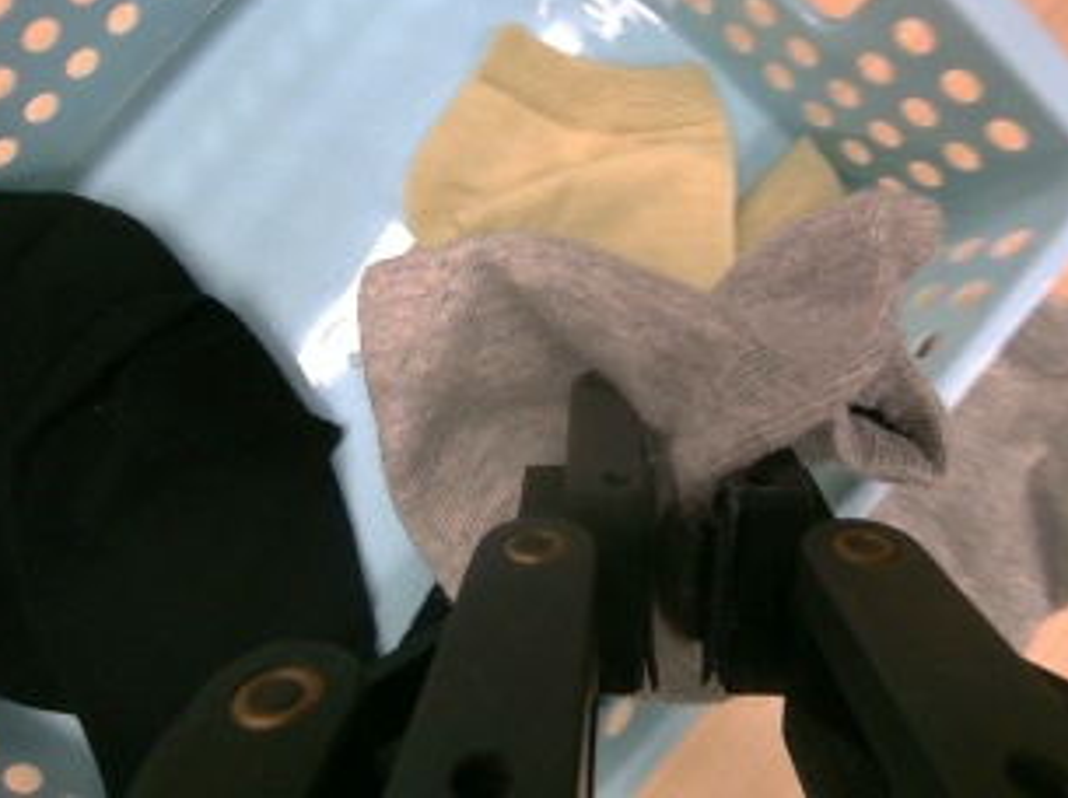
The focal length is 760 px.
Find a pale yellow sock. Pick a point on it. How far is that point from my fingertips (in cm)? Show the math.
Where the fingertips would meet: at (649, 428), depth: about 11.4 cm
Pale yellow sock: at (576, 148), depth: about 21.6 cm
Ahead = object depth - fingertip depth = 21.6 - 11.4 = 10.2 cm
Right of the fingertips: about -1.2 cm
Down from the fingertips: about -7.3 cm
Total distance = sqrt(ahead^2 + right^2 + down^2) = sqrt(10.2^2 + (-1.2)^2 + (-7.3)^2) = 12.6 cm
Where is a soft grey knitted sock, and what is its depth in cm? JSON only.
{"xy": [1045, 505], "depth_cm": 22.7}
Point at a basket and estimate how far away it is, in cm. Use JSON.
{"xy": [211, 89], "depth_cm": 21.0}
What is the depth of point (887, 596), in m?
0.064
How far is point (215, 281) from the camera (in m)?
0.212
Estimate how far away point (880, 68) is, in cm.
17.8
